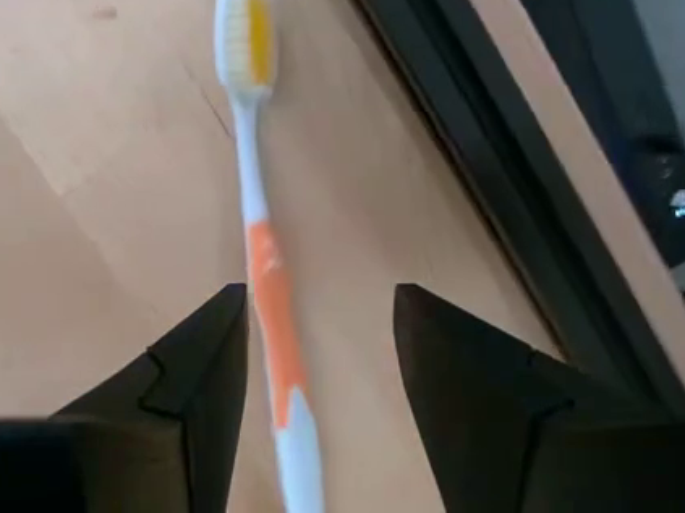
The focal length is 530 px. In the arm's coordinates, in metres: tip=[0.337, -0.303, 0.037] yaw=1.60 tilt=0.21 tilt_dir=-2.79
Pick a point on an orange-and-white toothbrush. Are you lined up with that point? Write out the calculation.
Orange-and-white toothbrush: at (259, 246)
Spot straight below the gripper: (325, 259)
Error right in the picture: about -0.018 m
Error up in the picture: about 0.004 m
Picture right, in the arm's axes = (cos(yaw), sin(yaw)) = (cos(1.60), sin(1.60)) = (-0.029, 1.000)
Picture up, in the arm's axes = (-sin(yaw), cos(yaw)) = (-1.000, -0.029)
Move = error right * picture right + error up * picture up = -0.018 * (-0.029, 1.000) + 0.004 * (-1.000, -0.029) = (-0.003, -0.018) m
Goal = tip + move = (0.337, -0.303) + (-0.003, -0.018) = (0.334, -0.321) m
Length of the move = sqrt((-0.003)^2 + (-0.018)^2) = 0.018 m
Lined up (within 0.02 m)? 0.018 < 0.02, so yes
